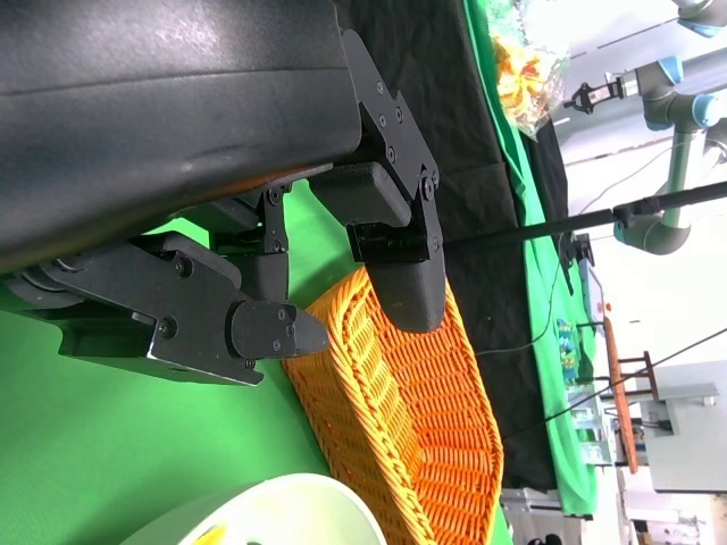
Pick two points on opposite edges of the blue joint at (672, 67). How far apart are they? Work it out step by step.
Real span ~ 6.9 cm
Endpoints: (667, 57), (680, 82)
Span in pixels = sqrt((680 - 667)**2 + (82 - 57)**2) = 28 px
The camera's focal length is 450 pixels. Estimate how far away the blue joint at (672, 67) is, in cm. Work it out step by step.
Distance from the camera = focal length * real span / span in pixels = 450 * 6.9 / 28 = 110.9 cm
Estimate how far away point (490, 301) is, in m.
0.865
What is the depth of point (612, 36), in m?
1.381
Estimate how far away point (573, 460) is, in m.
0.927
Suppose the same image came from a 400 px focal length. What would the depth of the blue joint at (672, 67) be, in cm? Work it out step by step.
Distance from the camera = focal length * real span / span in pixels = 400 * 6.9 / 28 = 98.6 cm
